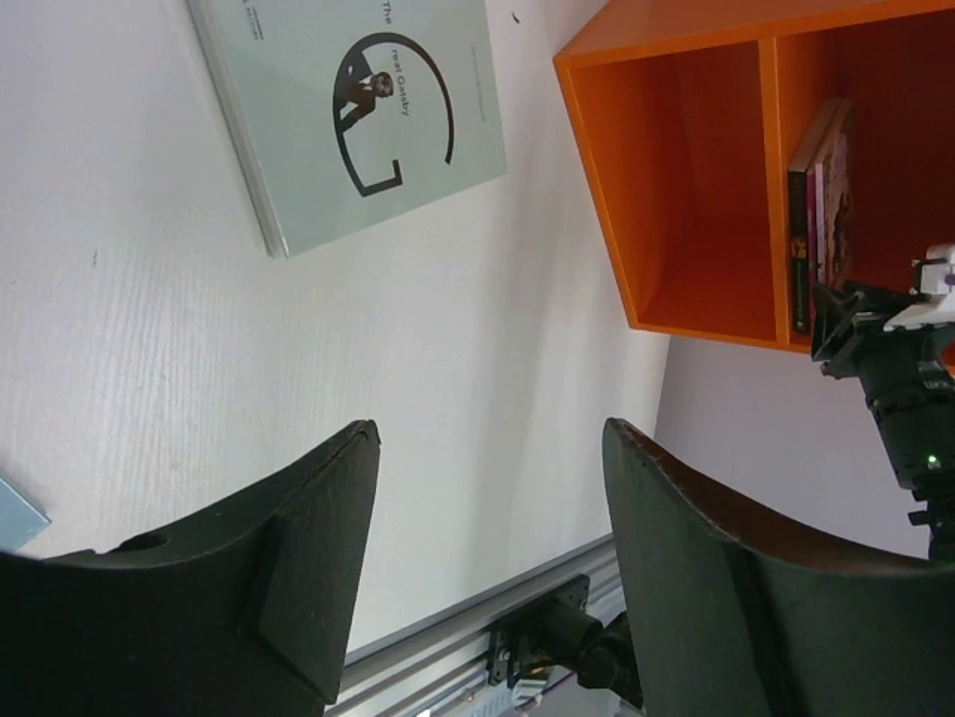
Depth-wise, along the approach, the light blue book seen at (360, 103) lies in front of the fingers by 26.5 centimetres.
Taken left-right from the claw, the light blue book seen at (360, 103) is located 8.0 centimetres to the left.
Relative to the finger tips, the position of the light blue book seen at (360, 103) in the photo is higher.
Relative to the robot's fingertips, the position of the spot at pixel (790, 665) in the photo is lower.
